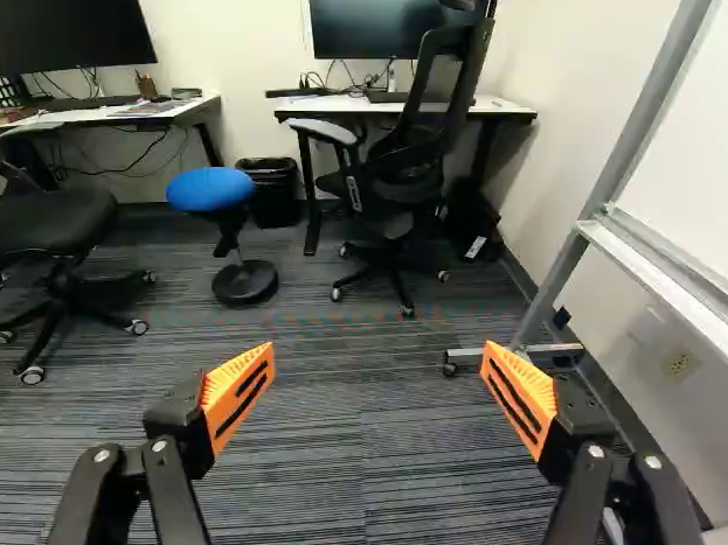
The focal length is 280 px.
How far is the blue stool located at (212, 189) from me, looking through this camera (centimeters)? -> Maybe 105.0 cm.
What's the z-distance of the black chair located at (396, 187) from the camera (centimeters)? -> It's 108.4 cm away.
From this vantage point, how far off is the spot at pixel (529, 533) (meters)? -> Roughly 0.688 m.
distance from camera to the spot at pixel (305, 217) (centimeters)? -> Looks like 213.2 cm.
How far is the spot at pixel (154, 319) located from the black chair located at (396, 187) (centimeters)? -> Approximately 127.0 cm.
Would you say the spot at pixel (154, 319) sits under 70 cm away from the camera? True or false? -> False
